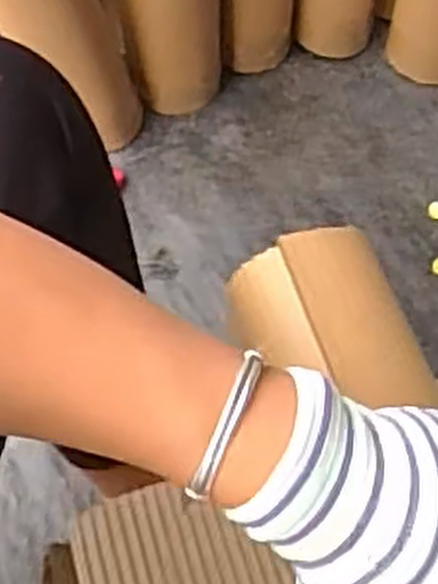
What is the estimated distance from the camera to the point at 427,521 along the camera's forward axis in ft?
1.098

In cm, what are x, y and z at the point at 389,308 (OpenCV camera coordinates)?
(7.8, 0.7, 41.6)

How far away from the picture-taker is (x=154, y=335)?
32.1 cm

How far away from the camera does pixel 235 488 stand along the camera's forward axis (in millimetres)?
319

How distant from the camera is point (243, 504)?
0.322m

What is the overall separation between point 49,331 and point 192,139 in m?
0.647

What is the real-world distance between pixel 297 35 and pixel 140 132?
20.4cm

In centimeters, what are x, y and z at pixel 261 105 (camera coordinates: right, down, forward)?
(4.5, -19.9, 96.0)

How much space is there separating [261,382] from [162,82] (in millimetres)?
631

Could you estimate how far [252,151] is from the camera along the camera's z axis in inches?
36.51

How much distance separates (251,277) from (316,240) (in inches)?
1.39

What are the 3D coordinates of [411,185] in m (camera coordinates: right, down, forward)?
(0.194, -0.107, 0.906)

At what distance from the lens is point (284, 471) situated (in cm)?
32.0

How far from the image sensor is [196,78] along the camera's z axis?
910 millimetres

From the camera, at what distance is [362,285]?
1.357ft

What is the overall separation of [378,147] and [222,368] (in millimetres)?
648

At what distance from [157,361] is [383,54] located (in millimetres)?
731

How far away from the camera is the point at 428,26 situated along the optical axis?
3.015 ft
